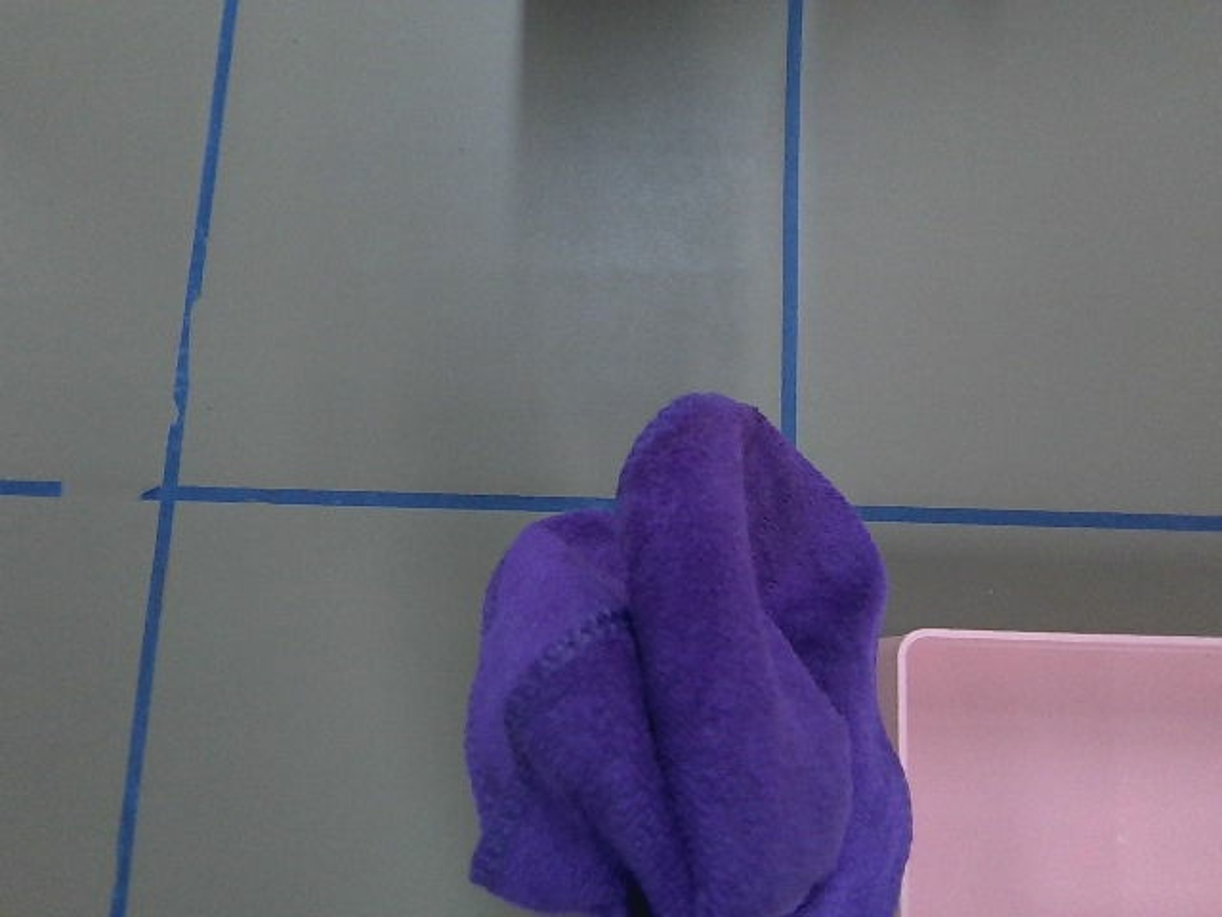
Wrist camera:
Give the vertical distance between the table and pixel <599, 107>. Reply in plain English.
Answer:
Measured up from the table, pixel <599, 107> is at 0 millimetres.
